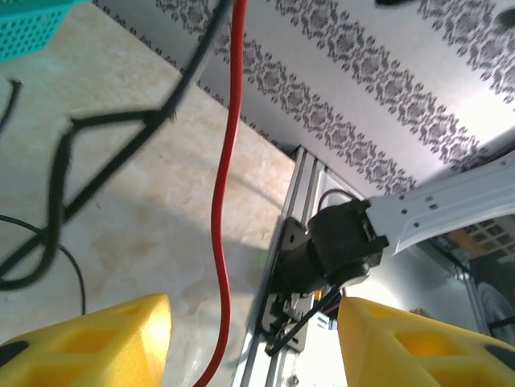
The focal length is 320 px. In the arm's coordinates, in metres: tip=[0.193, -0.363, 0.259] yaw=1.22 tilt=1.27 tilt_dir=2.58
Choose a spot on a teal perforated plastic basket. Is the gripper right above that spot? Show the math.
Teal perforated plastic basket: pixel (29, 32)
Where the gripper would land: below the image
Error right in the image ≈ -0.187 m
Error up in the image ≈ 0.333 m
Image right, in the arm's axes = (cos(yaw), sin(yaw)) = (cos(1.22), sin(1.22)) = (0.344, 0.939)
Image up, in the arm's axes = (-sin(yaw), cos(yaw)) = (-0.939, 0.344)
Move = error right × image right + error up × image up = -0.187 × (0.344, 0.939) + 0.333 × (-0.939, 0.344) = (-0.377, -0.061) m
Target = tip + move = (0.193, -0.363) + (-0.377, -0.061) = (-0.184, -0.424) m
Length of the move = √((-0.377)² + (-0.061)²) = 0.382 m
Lined up (within 0.02 m)? 0.382 ≥ 0.02, so no
